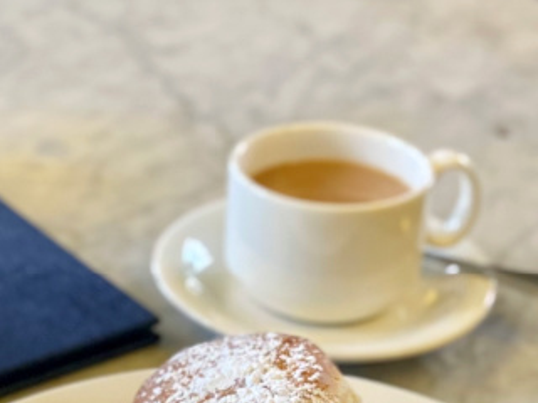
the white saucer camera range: 29.0 inches.
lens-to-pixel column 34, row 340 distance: 28.8 inches.
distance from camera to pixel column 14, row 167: 35.4 inches.
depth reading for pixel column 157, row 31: 42.4 inches.
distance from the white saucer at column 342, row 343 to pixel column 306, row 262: 1.3 inches.
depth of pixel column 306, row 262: 29.2 inches.
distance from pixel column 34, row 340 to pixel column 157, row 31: 15.1 inches.
